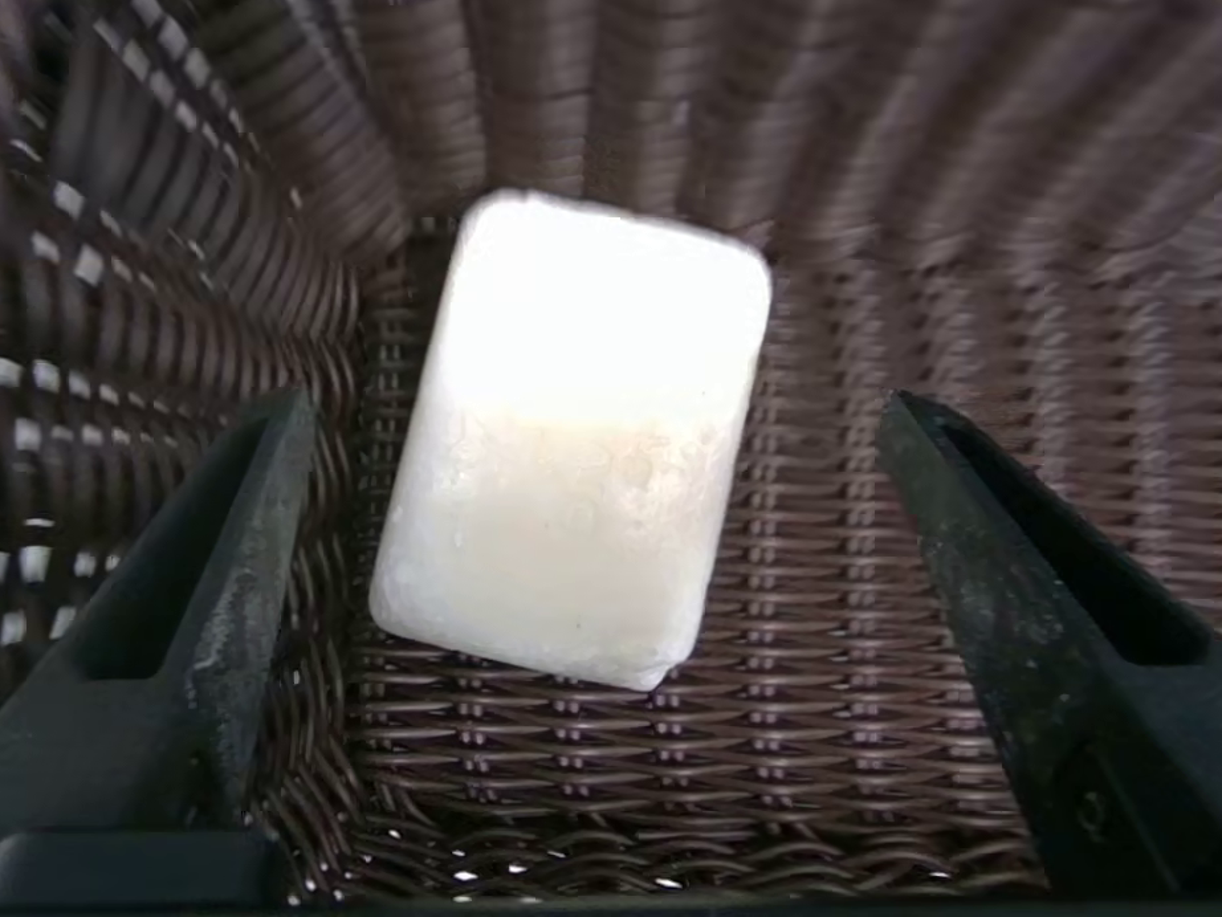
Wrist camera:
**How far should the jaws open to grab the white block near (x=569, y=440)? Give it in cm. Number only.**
6.0

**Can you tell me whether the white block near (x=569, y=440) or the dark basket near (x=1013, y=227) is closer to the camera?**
white block

